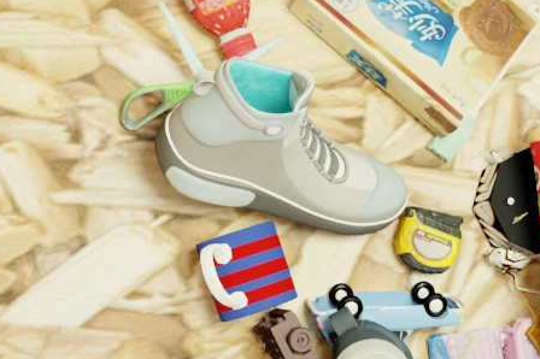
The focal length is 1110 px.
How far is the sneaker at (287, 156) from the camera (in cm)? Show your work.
Edge pixels: (157, 132), (407, 190)
Real size across the view ≈ 23.1 cm
Size in the image = √((407 − 157)² + (190 − 132)²) = 257 px
Distance from the camera = focal length × real size / size in the image = 1110 × 23.1 / 257 = 99.8 cm
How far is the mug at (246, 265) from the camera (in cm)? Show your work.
Edge pixels: (233, 231), (259, 312)
Real size across the view ≈ 7.7 cm
Size in the image = √((259 − 233)² + (312 − 231)²) = 85 px
Distance from the camera = focal length × real size / size in the image = 1110 × 7.7 / 85 = 100.6 cm
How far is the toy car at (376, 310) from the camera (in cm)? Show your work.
Edge pixels: (311, 314), (456, 300)
Real size across the view ≈ 14.2 cm
Size in the image = √((456 − 311)² + (314 − 300)²) = 146 px
Distance from the camera = focal length × real size / size in the image = 1110 × 14.2 / 146 = 108.0 cm
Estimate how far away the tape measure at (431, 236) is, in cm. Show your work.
Edge pixels: (393, 239), (460, 239)
Real size across the view ≈ 6.8 cm
Size in the image = 460 − 393 = 67 px
Distance from the camera = focal length × real size / size in the image = 1110 × 6.8 / 67 = 112.7 cm
